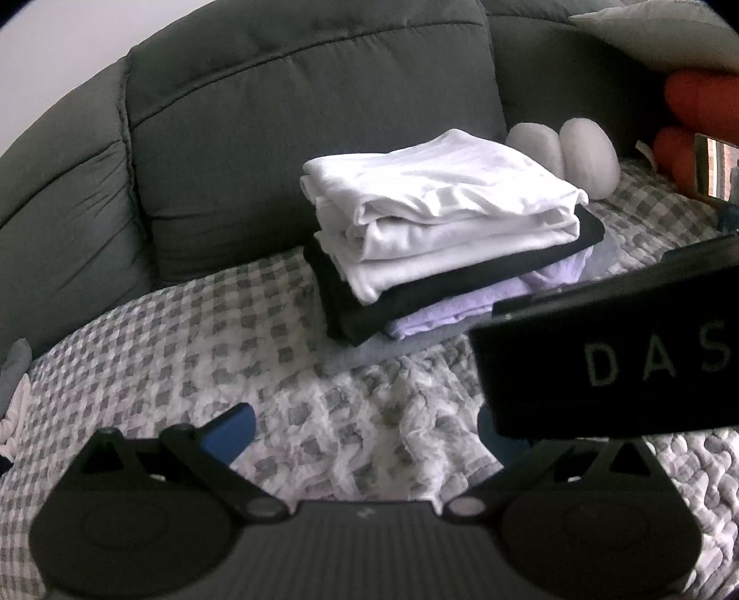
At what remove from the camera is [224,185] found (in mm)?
391

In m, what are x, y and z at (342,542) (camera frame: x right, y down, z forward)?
(-0.004, 0.038, 0.051)

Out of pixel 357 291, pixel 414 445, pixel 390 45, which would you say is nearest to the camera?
pixel 414 445

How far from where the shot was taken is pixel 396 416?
8.59 inches

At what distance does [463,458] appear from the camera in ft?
0.572

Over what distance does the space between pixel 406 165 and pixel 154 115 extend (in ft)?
1.427

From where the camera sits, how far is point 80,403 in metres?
0.299

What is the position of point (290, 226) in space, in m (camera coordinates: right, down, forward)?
(-0.094, -0.120, 0.413)

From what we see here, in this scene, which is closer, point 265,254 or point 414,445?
point 414,445

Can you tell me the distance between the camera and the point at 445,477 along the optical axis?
0.170 metres

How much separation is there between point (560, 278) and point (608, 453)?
204 millimetres

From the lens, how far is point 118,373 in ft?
1.055

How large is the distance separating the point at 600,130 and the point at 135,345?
652 mm

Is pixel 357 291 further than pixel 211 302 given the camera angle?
No

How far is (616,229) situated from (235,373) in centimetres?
44.1

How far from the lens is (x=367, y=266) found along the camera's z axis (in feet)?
0.708

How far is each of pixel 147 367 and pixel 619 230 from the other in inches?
21.86

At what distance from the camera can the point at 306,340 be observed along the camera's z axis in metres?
0.303

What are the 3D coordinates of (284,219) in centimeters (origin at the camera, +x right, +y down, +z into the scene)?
(-10.1, -12.8, 40.7)

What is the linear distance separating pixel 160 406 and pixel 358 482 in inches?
7.87

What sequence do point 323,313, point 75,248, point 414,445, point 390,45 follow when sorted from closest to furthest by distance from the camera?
point 414,445, point 323,313, point 390,45, point 75,248

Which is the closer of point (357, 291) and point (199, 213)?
point (357, 291)

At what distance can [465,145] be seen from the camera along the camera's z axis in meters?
0.277
